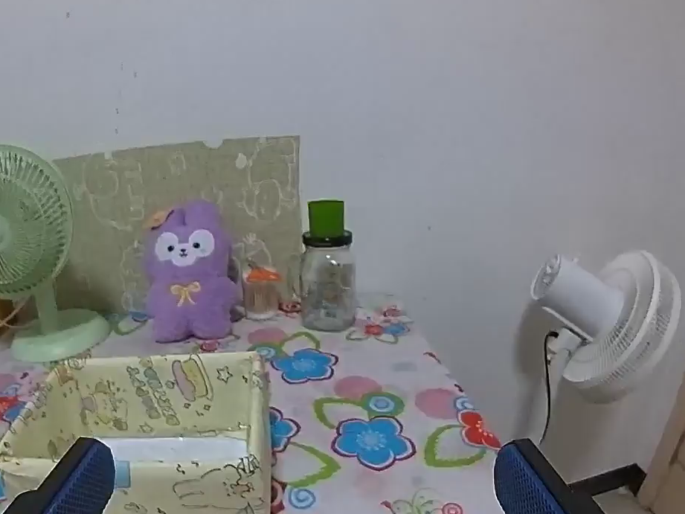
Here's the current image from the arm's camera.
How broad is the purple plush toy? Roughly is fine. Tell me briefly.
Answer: Something like 12 centimetres.
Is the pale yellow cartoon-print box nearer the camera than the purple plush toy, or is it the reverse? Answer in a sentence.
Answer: The pale yellow cartoon-print box is closer to the camera.
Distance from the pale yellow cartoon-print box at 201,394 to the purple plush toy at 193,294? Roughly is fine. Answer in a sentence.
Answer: It's about 27 centimetres.
